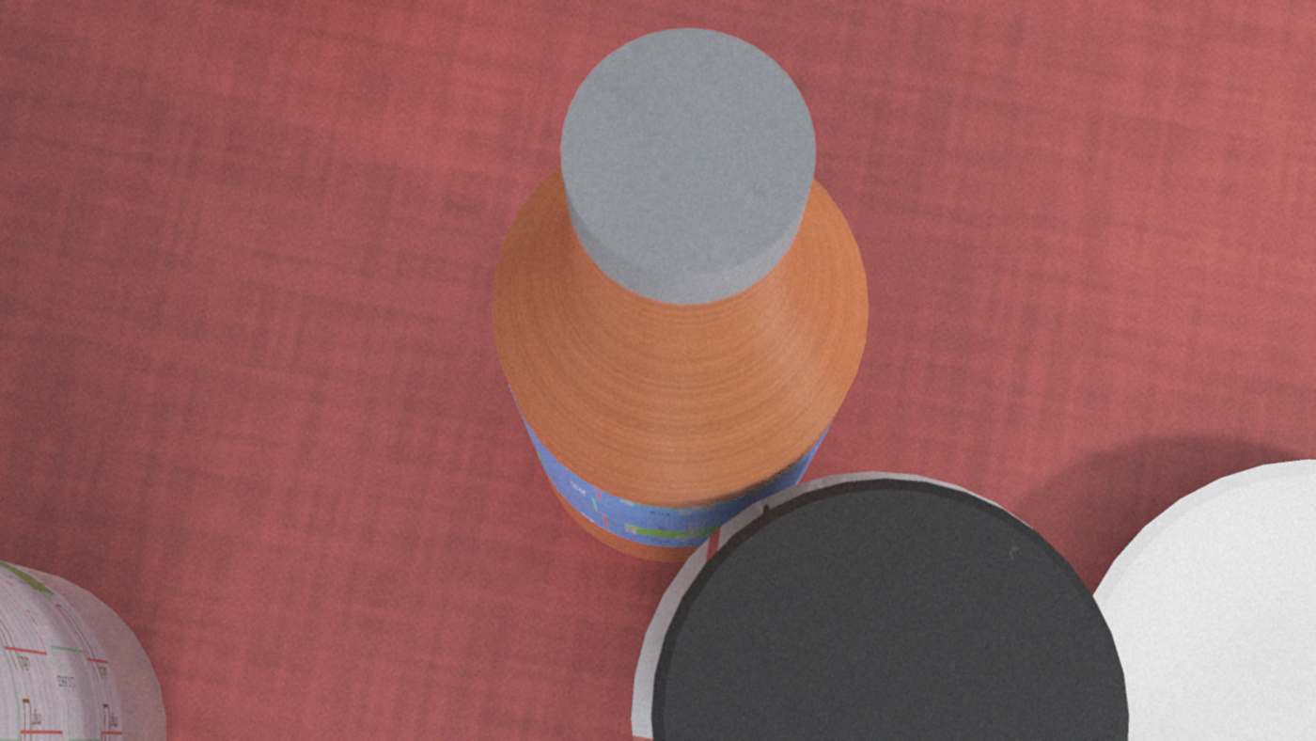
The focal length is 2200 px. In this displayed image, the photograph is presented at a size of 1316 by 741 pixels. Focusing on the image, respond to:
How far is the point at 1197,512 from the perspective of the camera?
46.1 cm

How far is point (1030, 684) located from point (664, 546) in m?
0.116

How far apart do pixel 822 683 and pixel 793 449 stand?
37 mm

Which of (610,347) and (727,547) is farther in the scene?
(727,547)

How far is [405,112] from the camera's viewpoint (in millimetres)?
498

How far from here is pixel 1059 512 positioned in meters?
0.483

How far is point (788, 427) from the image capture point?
1.107ft

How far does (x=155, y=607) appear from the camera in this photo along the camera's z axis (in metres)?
0.480

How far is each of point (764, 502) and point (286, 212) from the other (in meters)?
0.172

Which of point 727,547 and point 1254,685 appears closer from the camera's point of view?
point 727,547

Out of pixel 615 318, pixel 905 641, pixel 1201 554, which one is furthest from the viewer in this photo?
pixel 1201 554

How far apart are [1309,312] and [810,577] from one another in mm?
194

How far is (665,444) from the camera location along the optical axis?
33.1 cm

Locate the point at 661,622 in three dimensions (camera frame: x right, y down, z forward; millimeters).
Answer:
(1, 42, 363)

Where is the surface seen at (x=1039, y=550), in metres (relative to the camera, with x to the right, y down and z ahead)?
(0.060, 0.028, 0.347)

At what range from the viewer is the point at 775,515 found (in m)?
0.349

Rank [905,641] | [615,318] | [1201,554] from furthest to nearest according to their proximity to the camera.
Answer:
1. [1201,554]
2. [905,641]
3. [615,318]

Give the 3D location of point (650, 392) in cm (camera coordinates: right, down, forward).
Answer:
(-0.1, 0.3, 31.8)

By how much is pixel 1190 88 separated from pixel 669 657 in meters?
0.223

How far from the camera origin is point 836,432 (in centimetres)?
48.6

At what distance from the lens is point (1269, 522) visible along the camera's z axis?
47.0cm

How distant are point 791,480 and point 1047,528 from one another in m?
0.105
